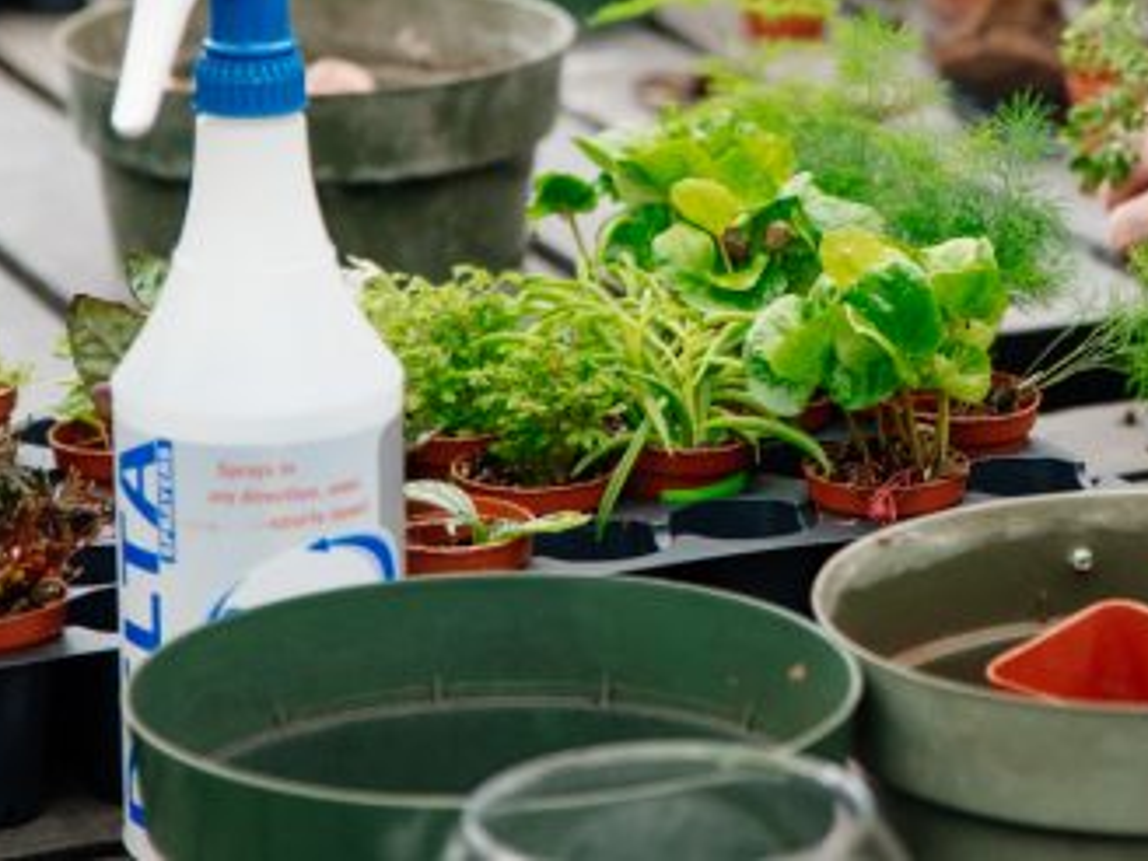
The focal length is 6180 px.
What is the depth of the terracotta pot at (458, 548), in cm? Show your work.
Opposite edges: (403, 548), (532, 542)
Actual size ≈ 4.2 cm
Size in pixels = √((532 - 403)² + (548 - 542)²) = 129 px
Distance from the camera = focal length · actual size / size in pixels = 6180 · 4.2 / 129 = 201.2 cm
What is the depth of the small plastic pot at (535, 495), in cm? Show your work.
Opposite edges: (465, 487), (606, 484)
Actual size ≈ 4.7 cm
Size in pixels = √((606 - 465)² + (487 - 484)²) = 141 px
Distance from the camera = focal length · actual size / size in pixels = 6180 · 4.7 / 141 = 206.0 cm
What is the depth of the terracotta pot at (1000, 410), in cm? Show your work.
Opposite edges: (952, 415), (1039, 415)
Actual size ≈ 3.0 cm
Size in pixels = 1039 - 952 = 87 px
Distance from the camera = focal length · actual size / size in pixels = 6180 · 3.0 / 87 = 213.1 cm
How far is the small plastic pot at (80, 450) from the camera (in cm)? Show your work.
Opposite edges: (80, 420), (80, 482)
Actual size ≈ 2.1 cm
Size in pixels = 482 - 420 = 62 px
Distance from the camera = focal length · actual size / size in pixels = 6180 · 2.1 / 62 = 209.3 cm
